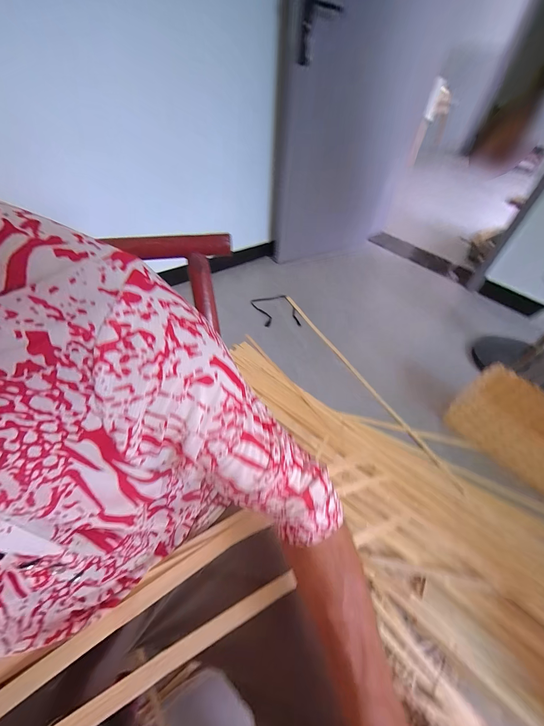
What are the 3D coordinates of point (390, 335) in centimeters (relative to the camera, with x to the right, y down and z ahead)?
(68.8, -15.9, 153.1)

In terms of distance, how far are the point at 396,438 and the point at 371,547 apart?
357 millimetres

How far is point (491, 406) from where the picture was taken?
812 millimetres

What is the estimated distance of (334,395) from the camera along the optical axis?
108.3 centimetres

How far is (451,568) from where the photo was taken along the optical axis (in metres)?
0.641

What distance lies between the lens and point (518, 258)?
1421 mm

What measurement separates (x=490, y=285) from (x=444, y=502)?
1403 millimetres

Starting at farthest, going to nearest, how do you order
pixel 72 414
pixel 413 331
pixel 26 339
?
pixel 413 331 > pixel 72 414 > pixel 26 339

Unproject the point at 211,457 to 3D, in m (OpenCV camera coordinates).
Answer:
(-0.047, 0.073, 0.204)

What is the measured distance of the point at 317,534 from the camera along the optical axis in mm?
252

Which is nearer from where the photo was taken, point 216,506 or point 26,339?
point 26,339

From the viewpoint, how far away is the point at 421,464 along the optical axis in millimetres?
827

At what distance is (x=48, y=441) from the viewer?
154 mm

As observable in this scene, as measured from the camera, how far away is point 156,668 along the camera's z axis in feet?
0.762

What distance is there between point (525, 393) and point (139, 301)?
1139mm

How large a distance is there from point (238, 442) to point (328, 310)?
66.10 inches

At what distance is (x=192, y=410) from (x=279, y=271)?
1.686m

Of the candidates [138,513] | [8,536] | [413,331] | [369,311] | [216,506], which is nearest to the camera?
[8,536]

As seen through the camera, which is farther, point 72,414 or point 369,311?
point 369,311

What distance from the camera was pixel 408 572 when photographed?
631mm

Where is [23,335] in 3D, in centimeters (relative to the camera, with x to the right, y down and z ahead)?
(-11.5, -1.2, 12.2)

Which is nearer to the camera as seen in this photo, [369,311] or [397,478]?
[397,478]

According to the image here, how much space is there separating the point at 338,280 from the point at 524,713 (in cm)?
177.3
